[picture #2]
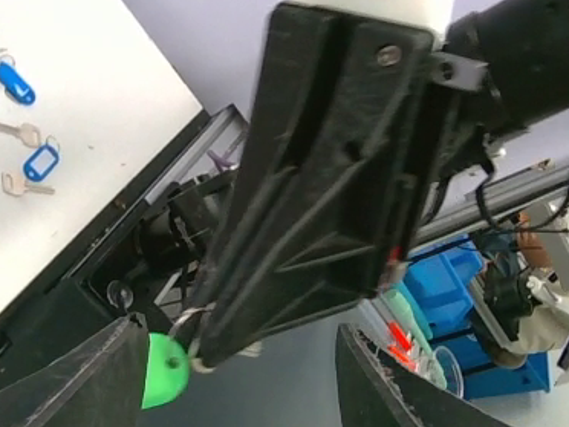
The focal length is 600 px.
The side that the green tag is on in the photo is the left.
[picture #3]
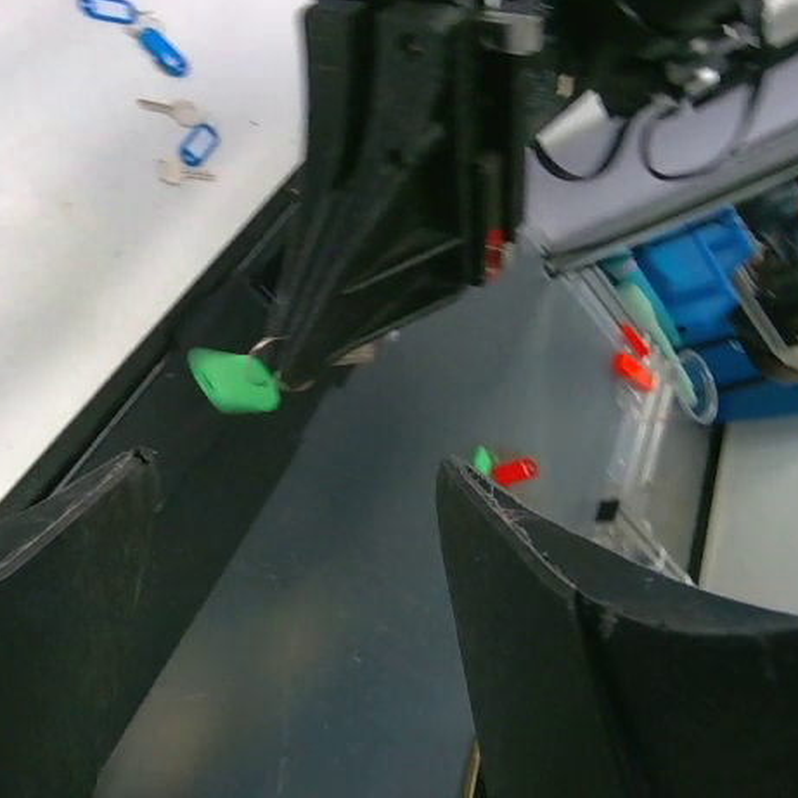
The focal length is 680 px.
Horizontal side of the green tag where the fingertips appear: right
